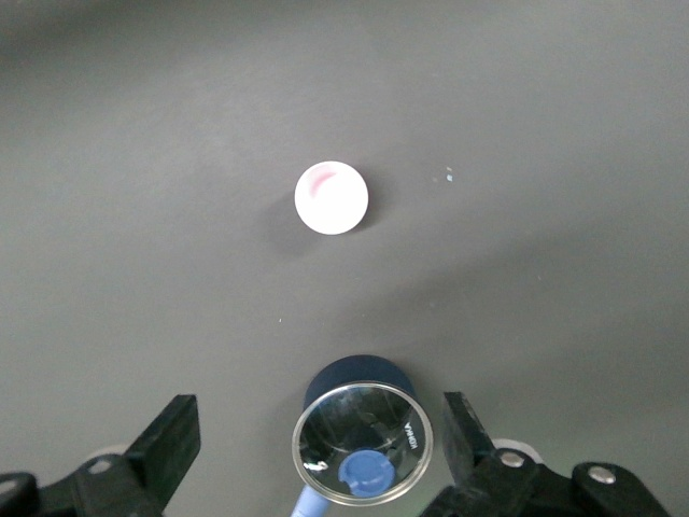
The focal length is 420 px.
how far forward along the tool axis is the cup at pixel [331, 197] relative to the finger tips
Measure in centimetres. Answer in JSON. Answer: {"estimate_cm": 34.0}
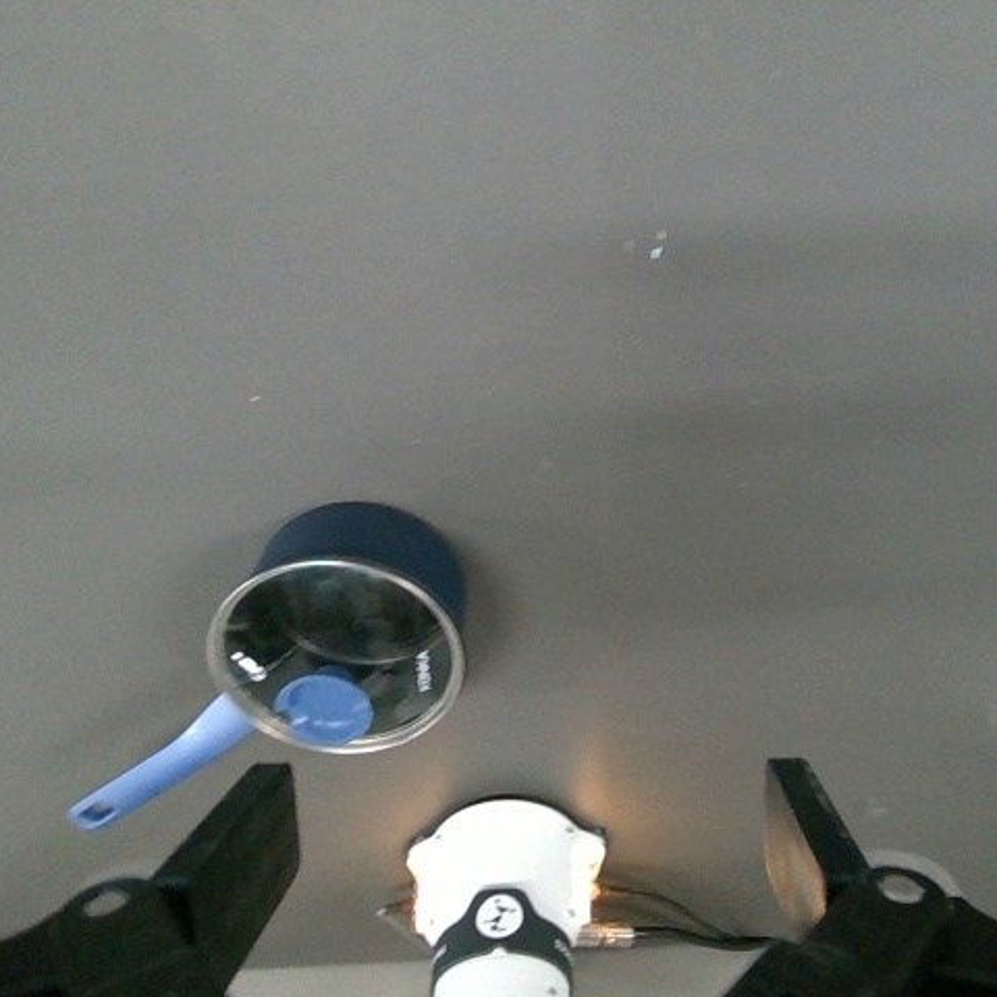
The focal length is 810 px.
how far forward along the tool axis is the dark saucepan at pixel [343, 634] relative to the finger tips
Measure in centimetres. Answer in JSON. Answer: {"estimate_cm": 38.9}
